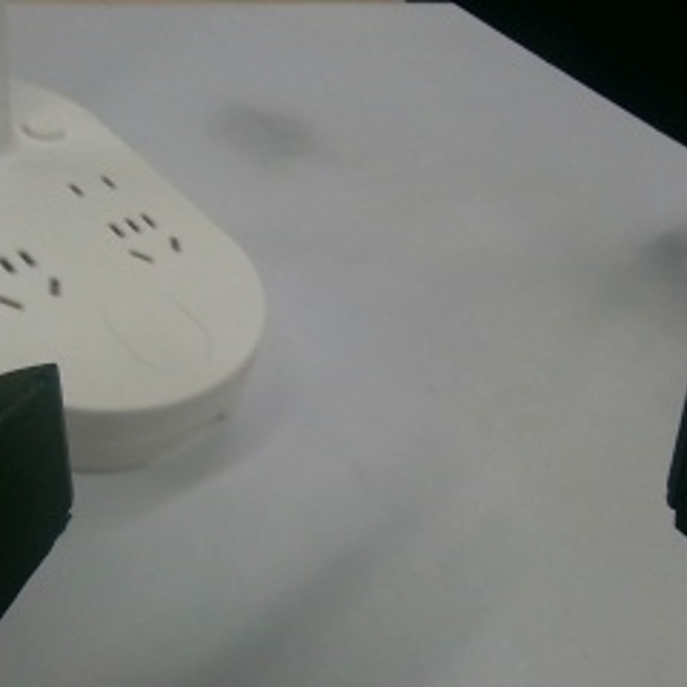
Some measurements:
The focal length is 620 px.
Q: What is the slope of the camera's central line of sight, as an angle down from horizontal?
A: 43 deg
